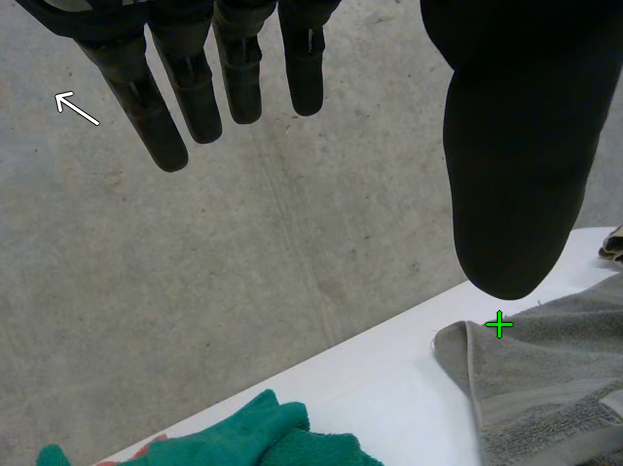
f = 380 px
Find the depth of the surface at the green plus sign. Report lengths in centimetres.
approximately 51.9 cm

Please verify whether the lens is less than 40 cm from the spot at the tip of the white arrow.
nope

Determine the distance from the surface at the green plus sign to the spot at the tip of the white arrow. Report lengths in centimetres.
approximately 73.3 cm

